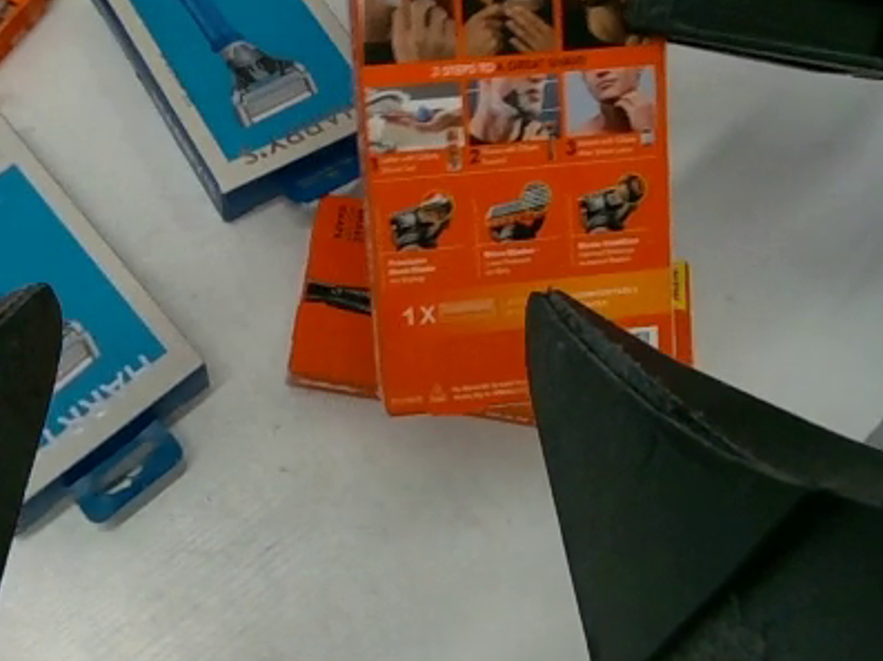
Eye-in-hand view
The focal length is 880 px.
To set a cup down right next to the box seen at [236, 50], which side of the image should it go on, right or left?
Left
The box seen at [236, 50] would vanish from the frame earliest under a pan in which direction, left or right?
Right
